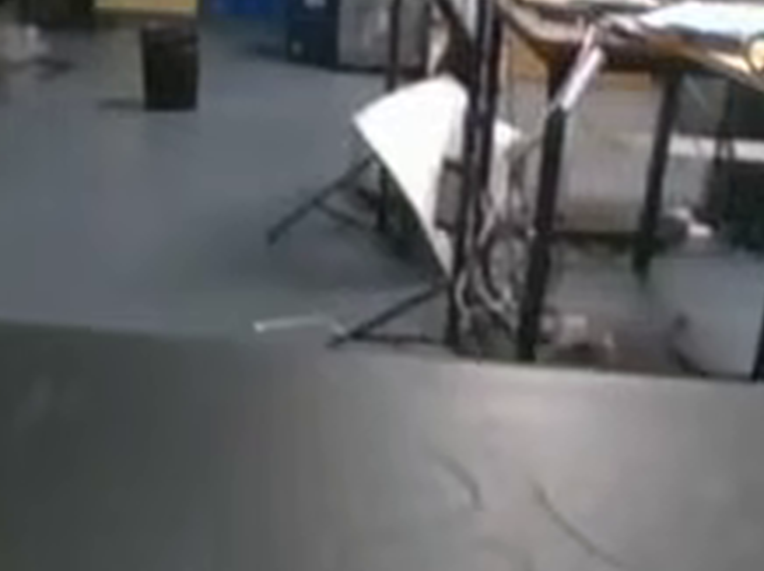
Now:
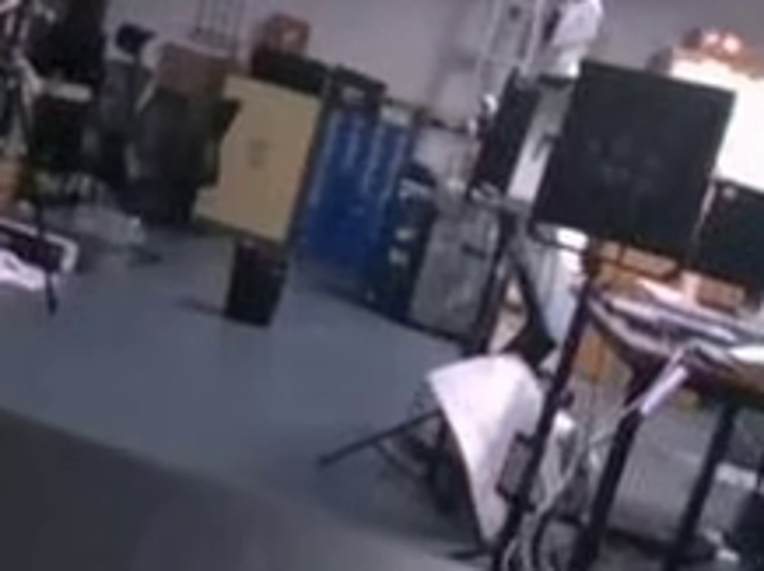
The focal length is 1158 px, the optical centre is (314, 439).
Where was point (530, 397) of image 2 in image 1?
[467, 116]
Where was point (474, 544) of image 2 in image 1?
[431, 284]
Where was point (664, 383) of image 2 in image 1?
[581, 71]
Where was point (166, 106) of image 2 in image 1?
out of view
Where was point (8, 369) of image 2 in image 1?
out of view
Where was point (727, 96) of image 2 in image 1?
out of view
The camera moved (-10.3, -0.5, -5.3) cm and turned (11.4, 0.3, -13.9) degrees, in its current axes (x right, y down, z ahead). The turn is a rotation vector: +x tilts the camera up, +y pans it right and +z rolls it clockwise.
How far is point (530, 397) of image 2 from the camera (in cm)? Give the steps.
Match in image 1: (467, 116)
Lens distortion: small
Corrected for the turn = (467, 116) rotated by (-11.4, -0.3, 13.9) degrees = (500, 396)
Parallax in x = 500 − 530 = -30 px
Pixels from centre = 500 − 314 = 186 px
Depth = (focal length × move right − pixels from centre × move ahead) ÷ parallax = (1158 × (-10.3) − 186 × (-5.3)) ÷ (-30) = (-11927.4 − (-985.8)) ÷ (-30) = -10941.6 ÷ (-30) = 364.7 cm
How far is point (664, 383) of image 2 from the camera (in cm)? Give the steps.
Match in image 1: (581, 71)
Lens distortion: small
Corrected for the turn = (581, 71) rotated by (-11.4, -0.3, 13.9) degrees = (616, 381)
Parallax in x = 616 − 664 = -48 px
Pixels from centre = 616 − 314 = 302 px
Depth = (focal length × move right − pixels from centre × move ahead) ÷ parallax = (1158 × (-10.3) − 302 × (-5.3)) ÷ (-48) = (-11927.4 − (-1600.6)) ÷ (-48) = -10326.8 ÷ (-48) = 215.1 cm
